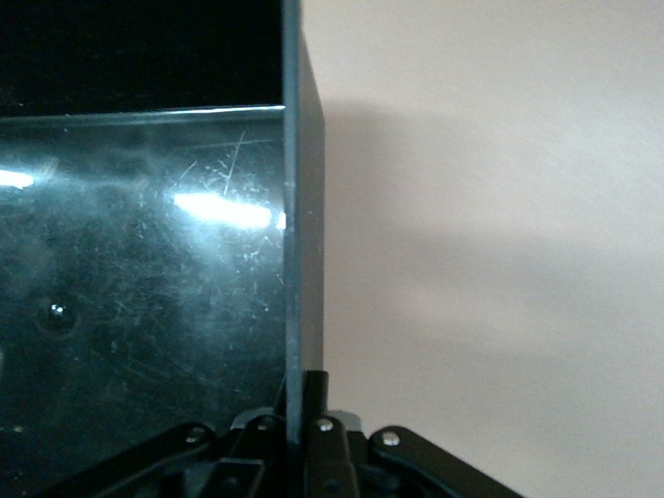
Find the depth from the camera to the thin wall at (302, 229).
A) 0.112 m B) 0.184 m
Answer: A
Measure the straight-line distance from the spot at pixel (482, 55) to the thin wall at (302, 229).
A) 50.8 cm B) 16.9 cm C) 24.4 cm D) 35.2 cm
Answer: B
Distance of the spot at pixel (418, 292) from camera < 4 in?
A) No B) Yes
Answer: A
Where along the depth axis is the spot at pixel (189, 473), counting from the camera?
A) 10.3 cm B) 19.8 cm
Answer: A
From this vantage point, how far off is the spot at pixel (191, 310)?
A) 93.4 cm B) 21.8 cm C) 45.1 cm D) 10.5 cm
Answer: B
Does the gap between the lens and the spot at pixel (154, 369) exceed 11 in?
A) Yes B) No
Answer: B
